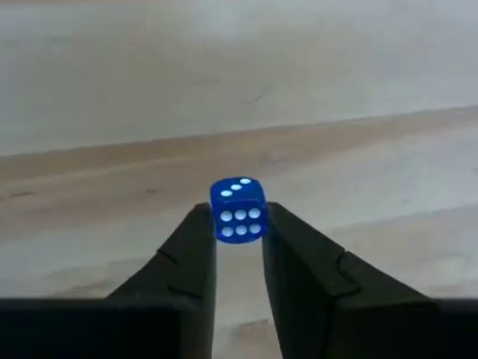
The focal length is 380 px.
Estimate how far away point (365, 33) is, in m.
0.122
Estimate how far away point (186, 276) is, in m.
0.065
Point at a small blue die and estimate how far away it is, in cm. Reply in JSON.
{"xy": [238, 194], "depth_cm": 9.9}
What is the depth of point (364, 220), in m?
0.155
